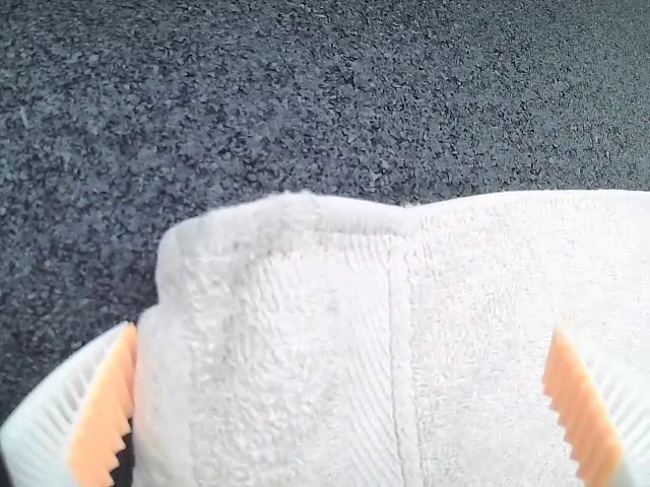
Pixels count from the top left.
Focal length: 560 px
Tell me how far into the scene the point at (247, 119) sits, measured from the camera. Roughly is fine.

Somewhere near 14 centimetres.

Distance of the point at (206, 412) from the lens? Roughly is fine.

It's 10 centimetres away.

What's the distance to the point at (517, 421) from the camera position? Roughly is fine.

About 16 centimetres.

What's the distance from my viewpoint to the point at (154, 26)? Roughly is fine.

Roughly 13 centimetres from the viewpoint.

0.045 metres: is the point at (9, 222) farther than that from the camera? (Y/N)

Y

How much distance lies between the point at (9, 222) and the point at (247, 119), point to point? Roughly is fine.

I get 7 centimetres.

